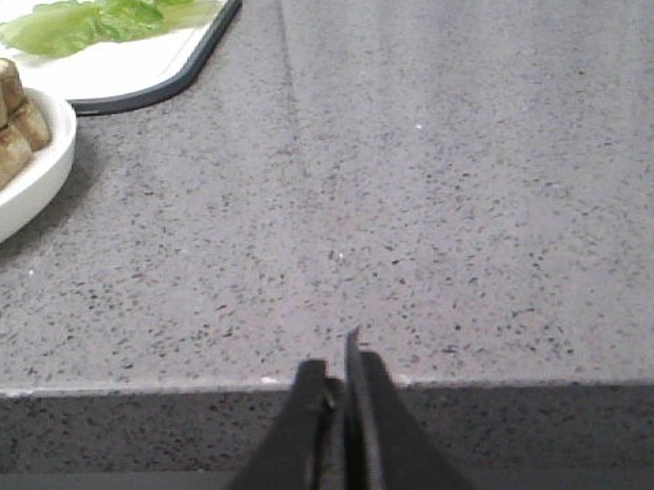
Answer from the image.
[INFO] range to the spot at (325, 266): 9.5 in
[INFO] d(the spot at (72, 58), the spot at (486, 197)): 11.9 in
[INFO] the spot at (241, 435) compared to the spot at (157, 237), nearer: the spot at (241, 435)
